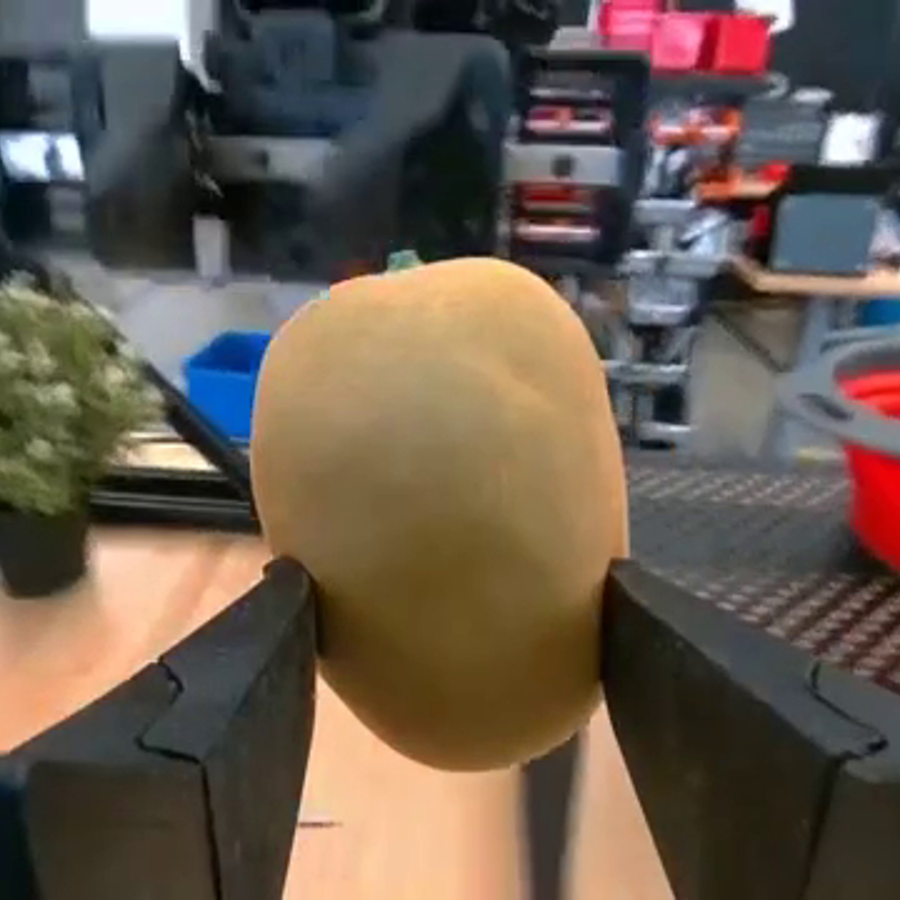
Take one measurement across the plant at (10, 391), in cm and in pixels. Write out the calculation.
Actual size ≈ 14.0 cm
Endpoints: (8, 505), (13, 283)
Size in the image = √((13 − 8)² + (505 − 283)²) = 222 px
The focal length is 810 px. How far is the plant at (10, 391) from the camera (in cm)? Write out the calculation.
Distance = focal length × actual size / size in the image = 810 × 14.0 / 222 = 51.1 cm
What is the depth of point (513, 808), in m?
0.414
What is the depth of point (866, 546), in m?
0.380
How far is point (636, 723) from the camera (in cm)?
9.0
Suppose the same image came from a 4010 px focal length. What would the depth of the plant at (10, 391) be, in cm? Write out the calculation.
Distance = focal length × actual size / size in the image = 4010 × 14.0 / 222 = 252.9 cm
